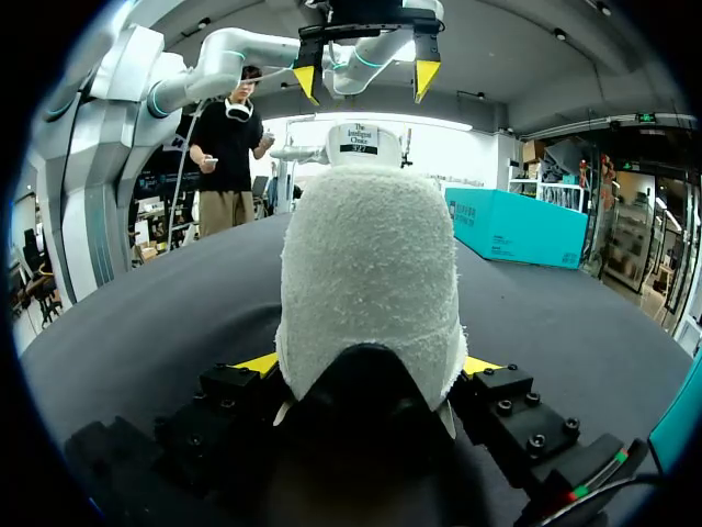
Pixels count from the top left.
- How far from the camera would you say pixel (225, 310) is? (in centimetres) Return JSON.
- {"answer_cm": 19}
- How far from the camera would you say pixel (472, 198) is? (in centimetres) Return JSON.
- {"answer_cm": 48}
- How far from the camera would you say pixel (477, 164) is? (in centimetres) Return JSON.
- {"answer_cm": 404}
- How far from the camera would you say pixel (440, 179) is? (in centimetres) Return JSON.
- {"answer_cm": 368}
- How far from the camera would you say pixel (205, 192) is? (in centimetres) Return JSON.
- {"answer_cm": 101}
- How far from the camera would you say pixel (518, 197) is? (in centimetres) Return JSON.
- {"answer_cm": 37}
